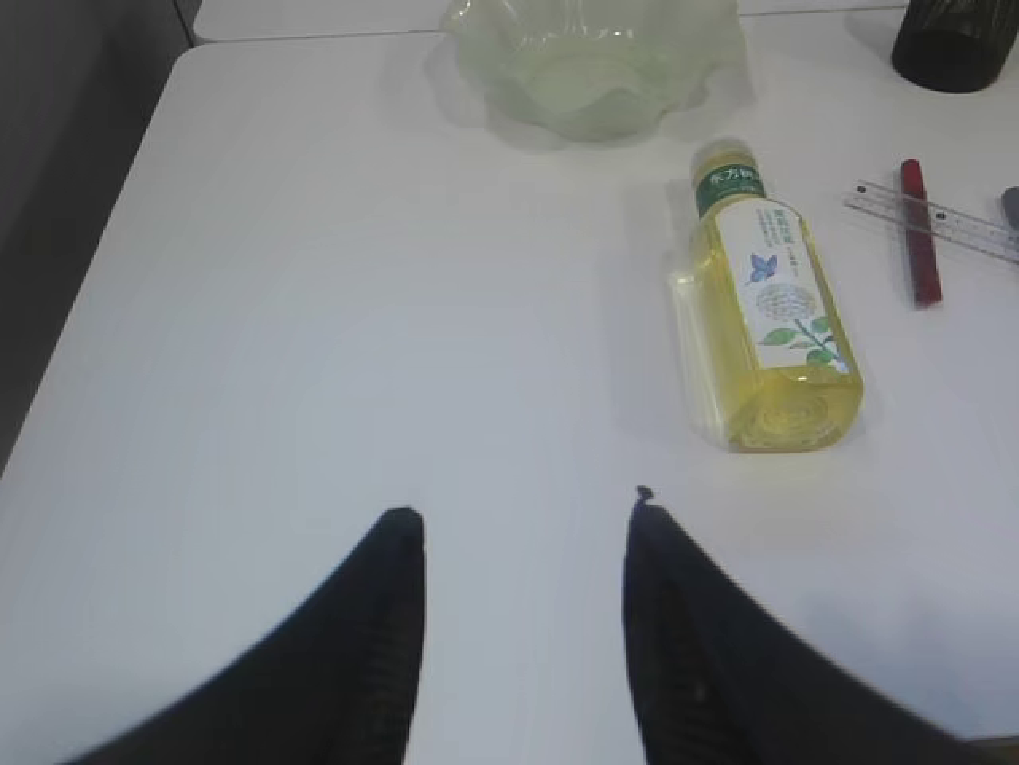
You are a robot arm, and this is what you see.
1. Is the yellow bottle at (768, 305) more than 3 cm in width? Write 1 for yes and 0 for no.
1
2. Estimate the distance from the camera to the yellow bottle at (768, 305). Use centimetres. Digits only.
38.9
